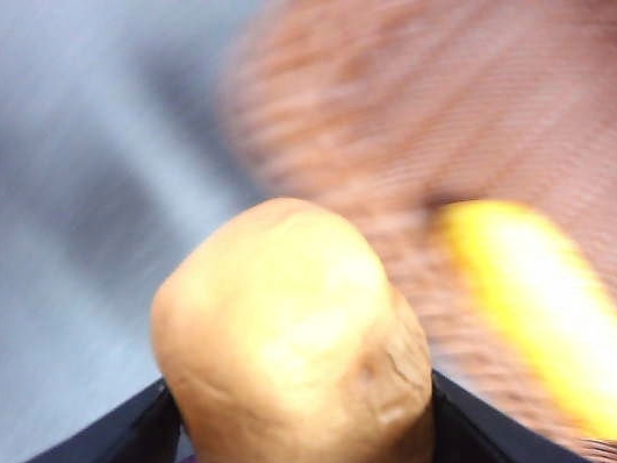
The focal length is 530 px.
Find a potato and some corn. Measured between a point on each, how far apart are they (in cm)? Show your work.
Potato: at (291, 349), depth: about 8.7 cm
Corn: at (533, 287), depth: about 16.5 cm
Offset across the image: about 7.5 cm
Depth offset = 16.5 - 8.7 = 7.8 cm
Straight-line distance = sqrt(offset across the image^2 + depth offset^2) = sqrt(7.5^2 + 7.8^2) = 10.8 cm
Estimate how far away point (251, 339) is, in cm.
8.8
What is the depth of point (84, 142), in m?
0.29
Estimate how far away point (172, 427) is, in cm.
11.7
